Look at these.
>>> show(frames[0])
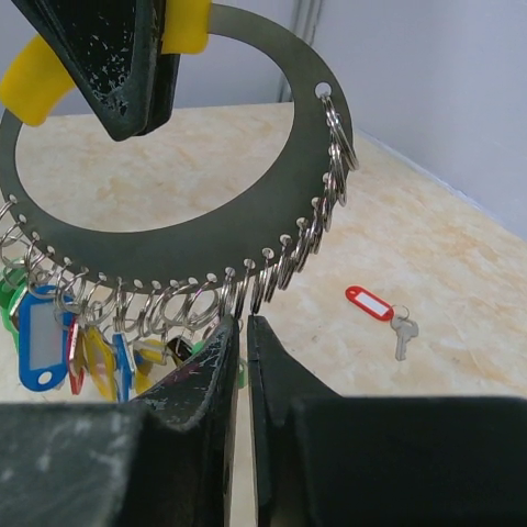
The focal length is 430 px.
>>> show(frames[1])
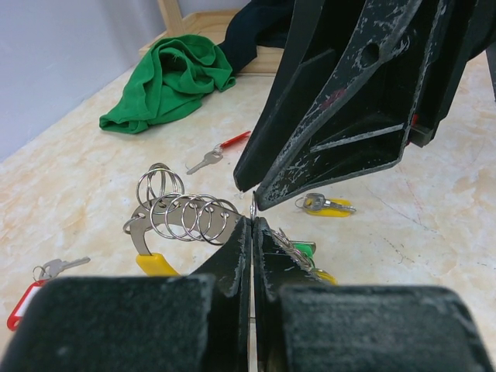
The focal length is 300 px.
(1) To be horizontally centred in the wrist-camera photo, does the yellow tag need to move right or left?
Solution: right
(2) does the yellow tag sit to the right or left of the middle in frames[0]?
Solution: left
